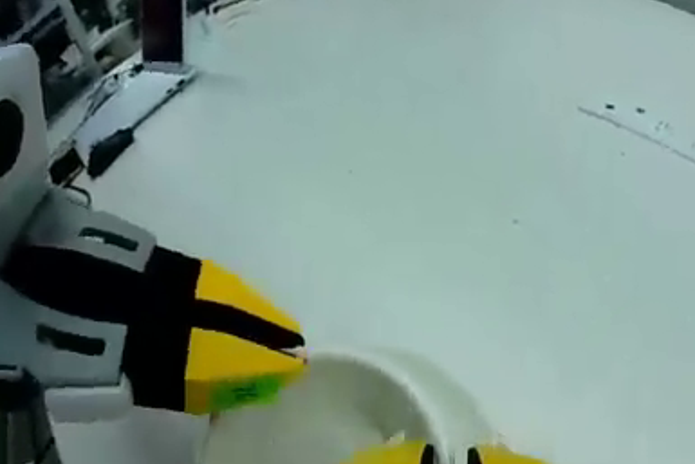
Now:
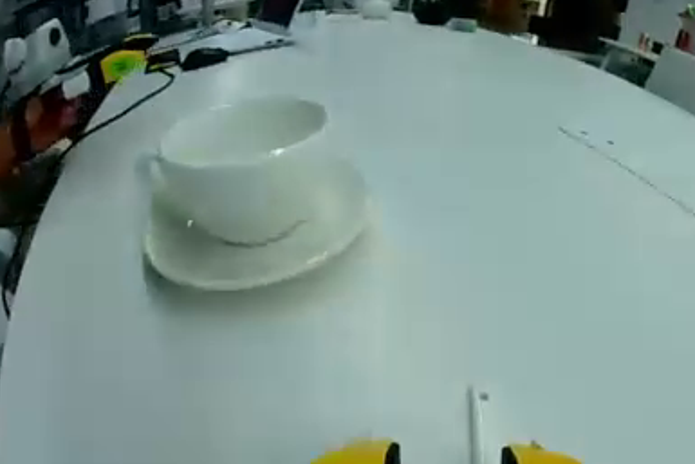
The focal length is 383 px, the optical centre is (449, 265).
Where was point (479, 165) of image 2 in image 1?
[538, 233]
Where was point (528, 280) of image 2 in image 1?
[663, 409]
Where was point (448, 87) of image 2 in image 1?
[416, 82]
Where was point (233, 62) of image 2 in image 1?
[142, 135]
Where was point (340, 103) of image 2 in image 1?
[307, 175]
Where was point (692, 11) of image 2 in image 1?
out of view
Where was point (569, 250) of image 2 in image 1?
[681, 336]
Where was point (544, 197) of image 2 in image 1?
[627, 258]
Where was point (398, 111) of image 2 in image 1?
[385, 160]
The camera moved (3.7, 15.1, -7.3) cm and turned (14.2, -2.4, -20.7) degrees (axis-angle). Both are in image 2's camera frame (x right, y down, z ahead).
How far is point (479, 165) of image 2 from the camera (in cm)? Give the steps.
In image 1: (538, 233)
Lens distortion: small
With the camera's turn undone = (538, 233) rotated by (-14.2, 2.4, 20.7) degrees = (545, 365)
Disparity in y = 365 - 165 = 200 px
Pixels from centre = 365 - 265 = 100 px
Depth = (focal length * move down - pixels from centre * move ahead) / disparity = (383 * 15.1 - 100 * (-7.3)) / 200 = (5783.3 - (-730)) / 200 = 6513.3 / 200 = 32.6 cm
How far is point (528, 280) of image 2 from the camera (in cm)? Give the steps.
In image 1: (663, 409)
Lens distortion: too large to triangulate
Depth by eye: about 21.9 cm
